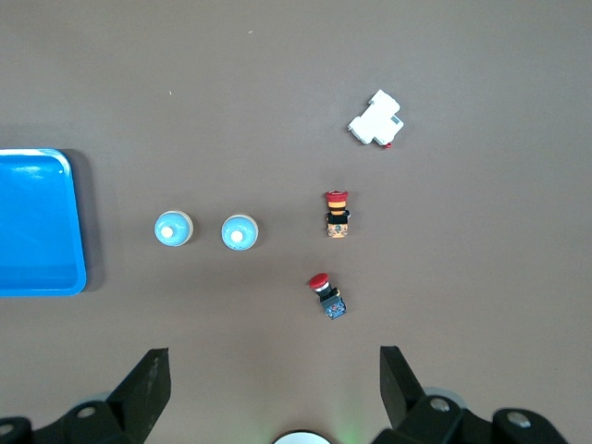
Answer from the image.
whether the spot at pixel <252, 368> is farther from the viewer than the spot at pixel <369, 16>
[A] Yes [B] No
A
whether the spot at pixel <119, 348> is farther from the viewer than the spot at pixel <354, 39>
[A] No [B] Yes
B
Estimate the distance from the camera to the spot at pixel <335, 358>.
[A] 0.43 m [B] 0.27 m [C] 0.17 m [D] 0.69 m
D
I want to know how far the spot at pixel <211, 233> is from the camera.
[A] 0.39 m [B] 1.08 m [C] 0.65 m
C
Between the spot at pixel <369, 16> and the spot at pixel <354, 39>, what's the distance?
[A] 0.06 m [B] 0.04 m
B
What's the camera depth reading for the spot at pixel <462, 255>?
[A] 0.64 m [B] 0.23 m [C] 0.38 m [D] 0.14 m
A
